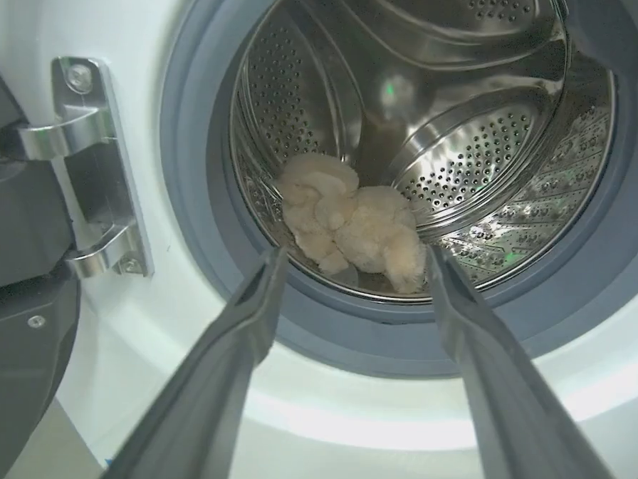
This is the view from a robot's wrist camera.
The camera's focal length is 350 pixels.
In three-dimensional space, how far apart are point 218,152 and point 280,477?
=> 35.5 centimeters.
distance from camera to point 368,243?
=> 48.6 centimeters.
Camera-wise, point 121,22 or point 218,152, which is closer?
=> Point 121,22.
What's farther from the viewpoint: point 280,477 or point 28,189?
=> Point 280,477.
